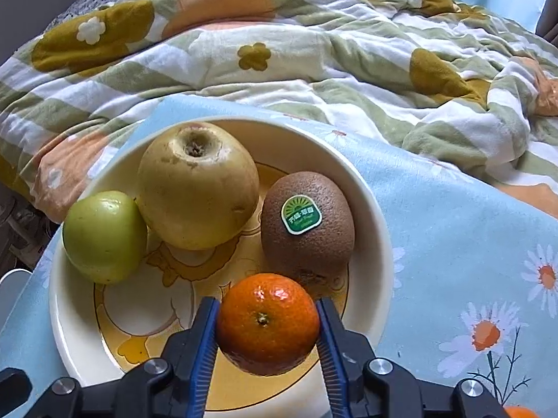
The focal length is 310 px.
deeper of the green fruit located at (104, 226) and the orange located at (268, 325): green fruit
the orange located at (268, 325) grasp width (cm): 3
